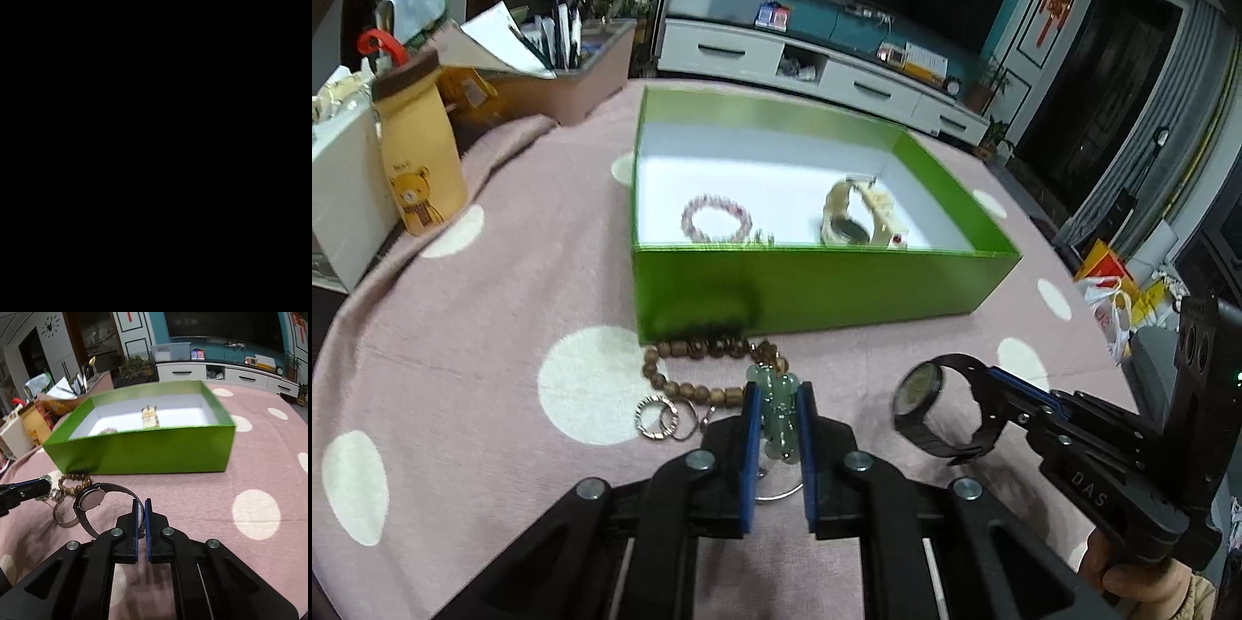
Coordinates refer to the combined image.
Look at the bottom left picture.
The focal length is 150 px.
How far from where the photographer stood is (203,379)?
1.467 meters

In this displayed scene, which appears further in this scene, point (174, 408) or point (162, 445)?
point (174, 408)

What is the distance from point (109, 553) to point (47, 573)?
0.036 m

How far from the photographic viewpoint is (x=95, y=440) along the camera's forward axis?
16.6cm

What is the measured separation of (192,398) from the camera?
0.305 m

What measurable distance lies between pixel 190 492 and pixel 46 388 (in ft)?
2.389

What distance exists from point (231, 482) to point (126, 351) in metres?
2.262

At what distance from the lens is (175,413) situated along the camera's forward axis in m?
0.315

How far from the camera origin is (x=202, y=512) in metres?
0.154

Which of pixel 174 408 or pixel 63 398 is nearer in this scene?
pixel 174 408

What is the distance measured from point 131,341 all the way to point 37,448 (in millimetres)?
2058

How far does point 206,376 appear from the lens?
4.701ft

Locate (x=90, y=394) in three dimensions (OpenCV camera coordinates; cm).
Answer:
(-21.1, -24.5, 41.6)

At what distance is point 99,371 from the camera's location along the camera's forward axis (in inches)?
101.60

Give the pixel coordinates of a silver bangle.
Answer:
(62, 519)

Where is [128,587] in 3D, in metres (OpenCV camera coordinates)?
(-0.023, 0.120, 0.105)

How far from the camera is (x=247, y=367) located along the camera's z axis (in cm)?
115.5

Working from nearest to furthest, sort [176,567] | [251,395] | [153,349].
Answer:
[176,567]
[251,395]
[153,349]

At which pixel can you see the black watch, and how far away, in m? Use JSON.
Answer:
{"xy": [91, 499], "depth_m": 0.129}
